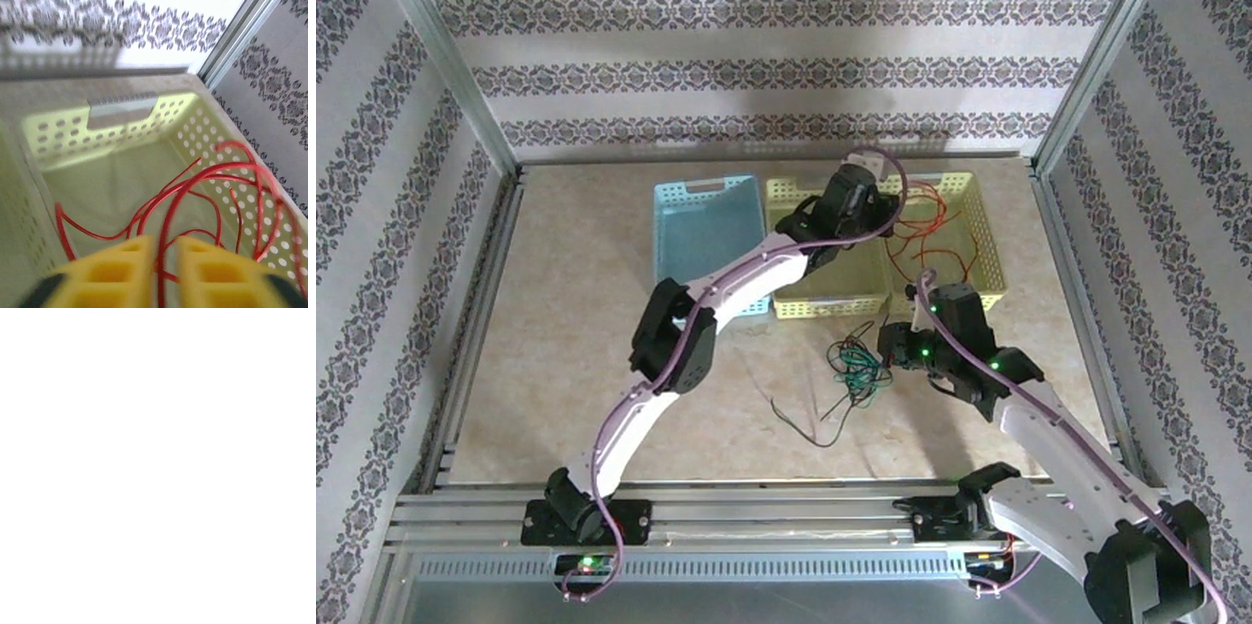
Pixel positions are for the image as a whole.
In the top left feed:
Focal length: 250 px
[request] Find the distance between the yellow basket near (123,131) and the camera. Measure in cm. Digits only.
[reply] 28.5
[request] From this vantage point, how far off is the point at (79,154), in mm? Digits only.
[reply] 271
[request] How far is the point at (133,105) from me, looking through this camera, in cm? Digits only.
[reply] 26.0
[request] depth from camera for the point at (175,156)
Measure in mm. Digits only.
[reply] 344
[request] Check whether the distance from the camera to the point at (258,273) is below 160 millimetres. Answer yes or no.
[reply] yes
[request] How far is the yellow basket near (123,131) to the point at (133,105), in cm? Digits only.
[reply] 3.8
